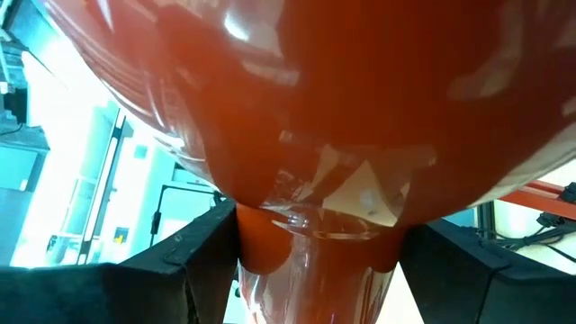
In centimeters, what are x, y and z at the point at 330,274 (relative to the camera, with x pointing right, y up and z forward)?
(1.1, -3.0, 7.8)

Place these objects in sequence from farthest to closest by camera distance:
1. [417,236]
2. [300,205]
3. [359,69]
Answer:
[417,236] > [300,205] > [359,69]

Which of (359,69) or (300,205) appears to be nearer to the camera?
(359,69)

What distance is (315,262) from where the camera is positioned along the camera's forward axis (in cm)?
7.7

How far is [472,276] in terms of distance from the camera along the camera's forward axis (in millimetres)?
65

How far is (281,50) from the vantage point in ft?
0.136

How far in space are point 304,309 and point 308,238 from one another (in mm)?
25

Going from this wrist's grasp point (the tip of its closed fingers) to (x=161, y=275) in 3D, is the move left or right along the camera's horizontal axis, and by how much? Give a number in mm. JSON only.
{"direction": "left", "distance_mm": 33}

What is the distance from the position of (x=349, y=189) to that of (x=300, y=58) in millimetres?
28

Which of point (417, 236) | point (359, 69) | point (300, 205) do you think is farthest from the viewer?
point (417, 236)

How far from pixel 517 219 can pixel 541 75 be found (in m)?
0.599

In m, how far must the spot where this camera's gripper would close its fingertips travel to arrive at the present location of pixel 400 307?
0.679

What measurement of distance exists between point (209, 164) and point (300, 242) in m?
0.032

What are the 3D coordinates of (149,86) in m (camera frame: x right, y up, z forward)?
(-0.026, 0.014, 0.053)

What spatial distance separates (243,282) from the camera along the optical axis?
0.321 ft

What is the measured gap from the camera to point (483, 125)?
0.150 feet

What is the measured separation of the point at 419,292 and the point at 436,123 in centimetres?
6.2

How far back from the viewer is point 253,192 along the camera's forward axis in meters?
0.064

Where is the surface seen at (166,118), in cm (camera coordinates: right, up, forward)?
(-2.4, 0.9, 5.7)

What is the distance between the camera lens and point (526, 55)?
3.9 cm

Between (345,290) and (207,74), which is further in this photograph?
(345,290)

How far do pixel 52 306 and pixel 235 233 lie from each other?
0.057m

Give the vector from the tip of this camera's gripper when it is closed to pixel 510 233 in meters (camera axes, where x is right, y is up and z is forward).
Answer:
(0.381, -0.103, 0.402)

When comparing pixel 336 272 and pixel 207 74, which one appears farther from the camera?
pixel 336 272

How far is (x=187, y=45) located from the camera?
0.045m

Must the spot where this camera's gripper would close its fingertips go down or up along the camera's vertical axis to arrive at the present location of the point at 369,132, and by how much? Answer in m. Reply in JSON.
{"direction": "up", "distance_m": 0.024}

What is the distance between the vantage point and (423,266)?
8.4cm
